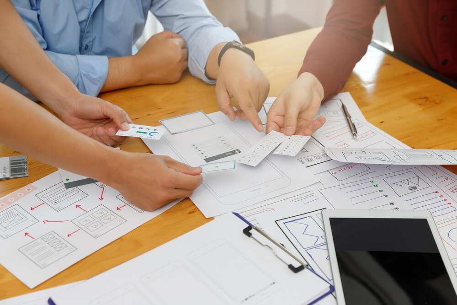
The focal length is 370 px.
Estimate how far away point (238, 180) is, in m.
0.745
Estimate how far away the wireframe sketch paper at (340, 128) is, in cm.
84.8
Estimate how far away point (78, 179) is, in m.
0.701
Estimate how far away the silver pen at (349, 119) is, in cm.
89.0
